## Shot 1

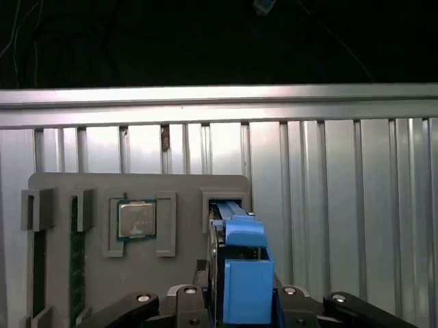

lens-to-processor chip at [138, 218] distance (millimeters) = 248
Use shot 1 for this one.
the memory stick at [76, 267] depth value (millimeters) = 237
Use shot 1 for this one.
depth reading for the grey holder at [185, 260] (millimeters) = 257
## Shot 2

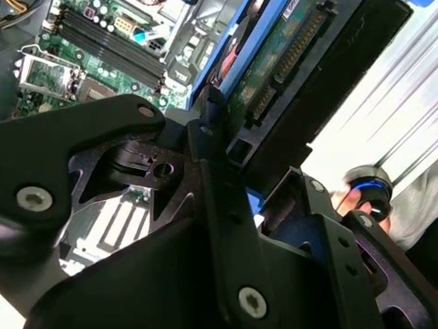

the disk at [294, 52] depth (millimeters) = 117
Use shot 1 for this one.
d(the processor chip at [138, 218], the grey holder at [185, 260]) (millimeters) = 60
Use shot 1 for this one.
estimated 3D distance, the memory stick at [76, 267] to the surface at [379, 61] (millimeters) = 1377
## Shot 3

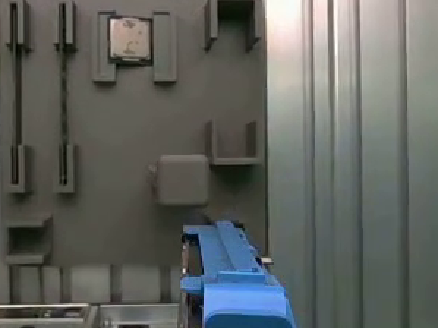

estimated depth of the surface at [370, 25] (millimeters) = 492
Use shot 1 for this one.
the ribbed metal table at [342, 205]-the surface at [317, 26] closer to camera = ribbed metal table at [342, 205]
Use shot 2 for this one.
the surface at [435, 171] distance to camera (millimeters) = 764
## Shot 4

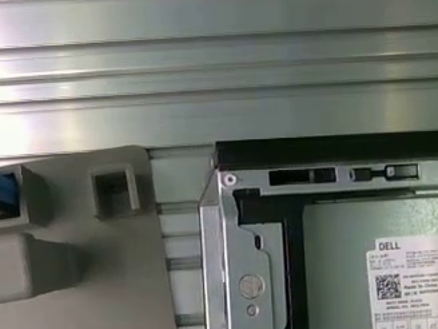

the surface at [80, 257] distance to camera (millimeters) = 357
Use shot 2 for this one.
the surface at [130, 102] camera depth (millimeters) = 109
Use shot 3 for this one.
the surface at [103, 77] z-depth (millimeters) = 442
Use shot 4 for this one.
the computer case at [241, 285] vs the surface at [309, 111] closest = computer case at [241, 285]
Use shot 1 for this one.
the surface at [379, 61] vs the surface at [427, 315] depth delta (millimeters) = 887
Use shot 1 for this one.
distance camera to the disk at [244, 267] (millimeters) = 108
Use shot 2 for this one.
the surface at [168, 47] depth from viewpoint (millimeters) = 283
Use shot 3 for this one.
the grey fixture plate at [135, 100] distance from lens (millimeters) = 453
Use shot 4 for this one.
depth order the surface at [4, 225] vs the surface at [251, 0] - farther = surface at [251, 0]
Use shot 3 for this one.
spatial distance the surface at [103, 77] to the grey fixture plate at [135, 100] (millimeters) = 31
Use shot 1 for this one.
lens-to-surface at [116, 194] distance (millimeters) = 249
